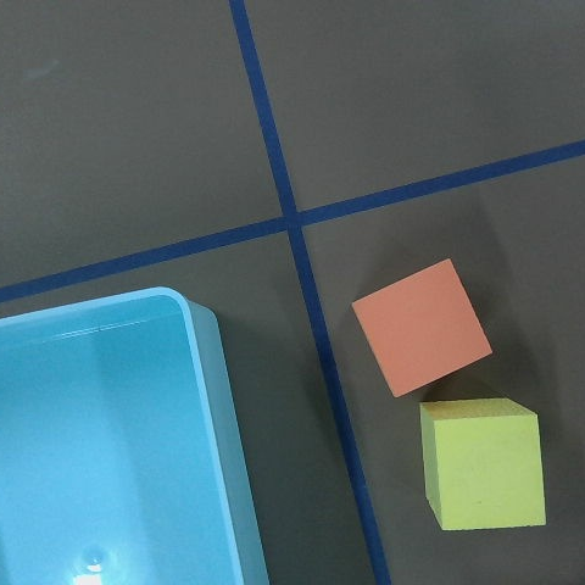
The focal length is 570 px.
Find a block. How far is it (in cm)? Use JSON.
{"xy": [479, 444], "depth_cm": 33.0}
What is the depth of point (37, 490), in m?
0.387
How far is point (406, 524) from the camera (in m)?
0.387
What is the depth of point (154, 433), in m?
0.387
